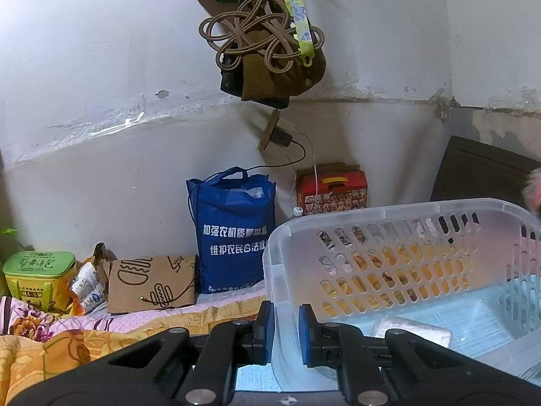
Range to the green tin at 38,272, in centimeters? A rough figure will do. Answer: Approximately 66 cm.
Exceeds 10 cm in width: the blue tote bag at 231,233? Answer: Yes.
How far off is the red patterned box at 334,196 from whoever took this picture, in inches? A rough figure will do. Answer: Roughly 40 in from the viewpoint.
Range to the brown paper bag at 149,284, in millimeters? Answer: Around 863 mm.
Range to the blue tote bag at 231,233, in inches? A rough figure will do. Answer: Looks like 33 in.
